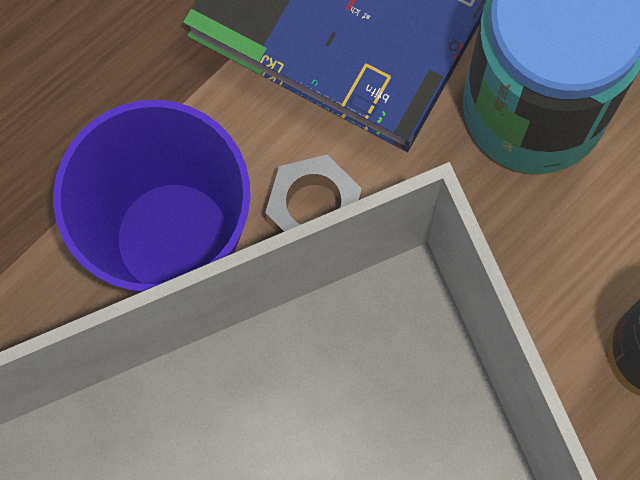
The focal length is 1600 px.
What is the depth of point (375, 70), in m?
0.727
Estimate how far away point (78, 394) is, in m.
0.715
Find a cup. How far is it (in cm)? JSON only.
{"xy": [151, 194], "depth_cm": 73.2}
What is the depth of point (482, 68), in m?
0.654
